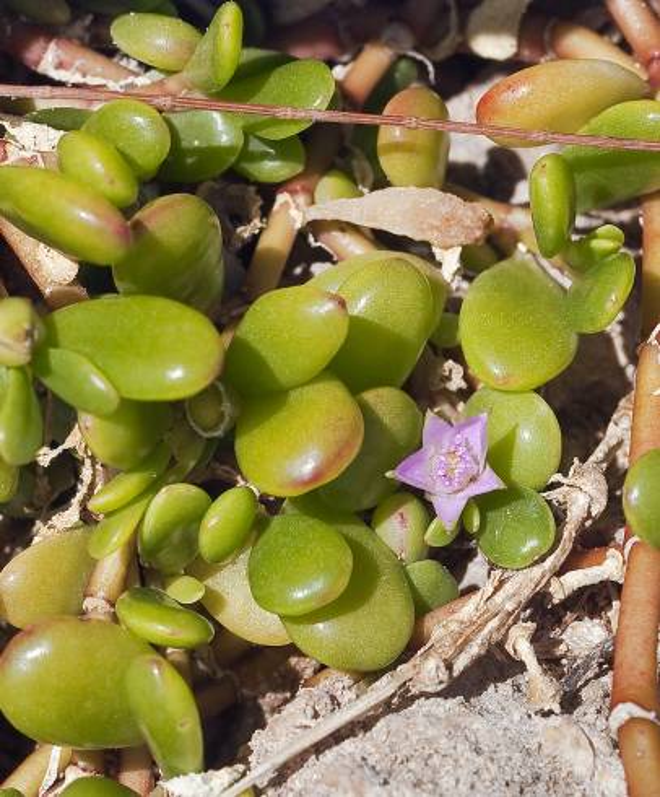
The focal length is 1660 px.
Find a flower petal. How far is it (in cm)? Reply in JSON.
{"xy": [475, 435], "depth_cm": 17.1}
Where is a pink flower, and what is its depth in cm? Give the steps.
Location: (451, 466)
Edge pixels: (439, 518), (460, 422)
Size in pixels = sqrt((460 - 439)^2 + (518 - 422)^2) = 98 px
Real size ≈ 1.0 cm
Depth = focal length * real size / size in pixels = 1660 * 1.0 / 98 = 16.9 cm
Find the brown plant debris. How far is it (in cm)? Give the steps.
Location: (412, 215)
Edge pixels: (312, 205), (490, 223)
Size in pixels = sqrt((490 - 312)^2 + (223 - 205)^2) = 179 px
Real size ≈ 2.0 cm
Depth = focal length * real size / size in pixels = 1660 * 2.0 / 179 = 18.5 cm
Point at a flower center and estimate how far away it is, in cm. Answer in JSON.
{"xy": [454, 466], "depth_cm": 17.1}
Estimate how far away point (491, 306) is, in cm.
17.9
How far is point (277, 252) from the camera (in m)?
0.195
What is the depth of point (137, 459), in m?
0.168
